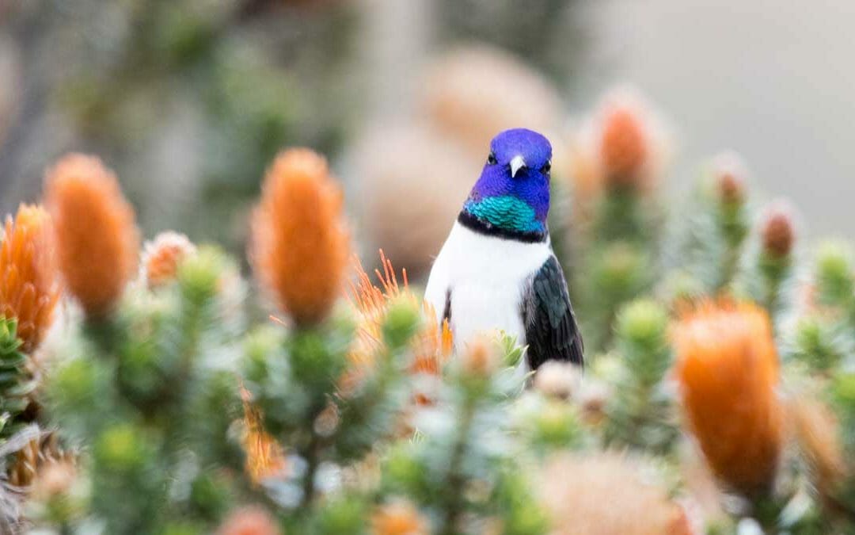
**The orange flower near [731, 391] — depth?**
Somewhere near 0.340 metres.

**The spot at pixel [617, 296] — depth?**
Somewhere near 0.510 metres.

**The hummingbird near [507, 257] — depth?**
Somewhere near 0.480 metres.

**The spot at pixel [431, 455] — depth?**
Somewhere near 0.326 metres.

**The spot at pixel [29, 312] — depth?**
Somewhere near 0.391 metres.

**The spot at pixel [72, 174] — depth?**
Somewhere near 0.337 metres.

